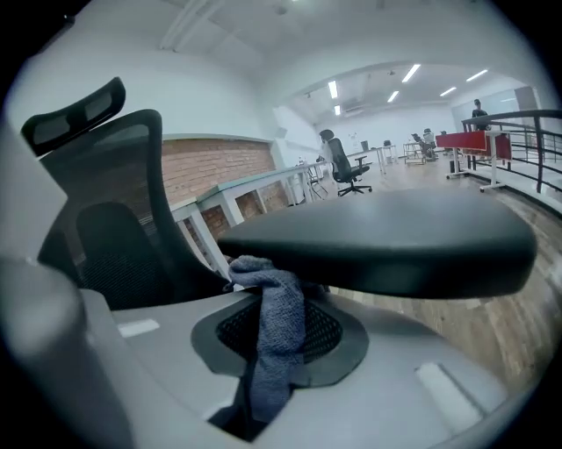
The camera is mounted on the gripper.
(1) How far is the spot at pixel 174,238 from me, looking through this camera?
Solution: roughly 21 cm
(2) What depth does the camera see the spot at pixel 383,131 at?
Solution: roughly 358 cm
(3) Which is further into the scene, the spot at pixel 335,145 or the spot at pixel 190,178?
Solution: the spot at pixel 335,145
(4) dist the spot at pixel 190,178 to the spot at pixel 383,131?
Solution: roughly 592 cm
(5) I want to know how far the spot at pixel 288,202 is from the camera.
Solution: roughly 270 cm
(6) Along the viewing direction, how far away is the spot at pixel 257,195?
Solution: roughly 186 cm
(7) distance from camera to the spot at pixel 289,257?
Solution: roughly 10 cm
